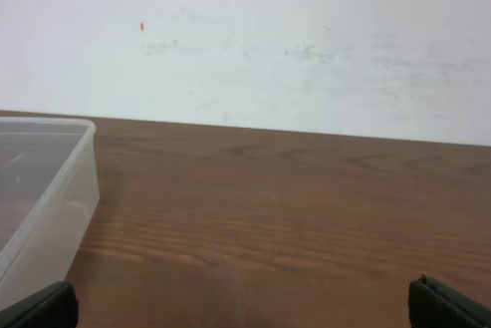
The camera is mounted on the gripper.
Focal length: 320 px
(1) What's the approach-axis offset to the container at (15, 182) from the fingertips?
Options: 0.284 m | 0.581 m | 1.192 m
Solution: 0.284 m
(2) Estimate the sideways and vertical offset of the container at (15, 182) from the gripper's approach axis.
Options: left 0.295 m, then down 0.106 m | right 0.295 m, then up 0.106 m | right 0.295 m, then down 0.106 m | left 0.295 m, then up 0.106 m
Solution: left 0.295 m, then down 0.106 m
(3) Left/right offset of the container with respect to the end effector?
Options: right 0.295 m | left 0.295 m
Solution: left 0.295 m
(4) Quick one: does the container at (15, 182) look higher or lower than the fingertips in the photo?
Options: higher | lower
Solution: higher
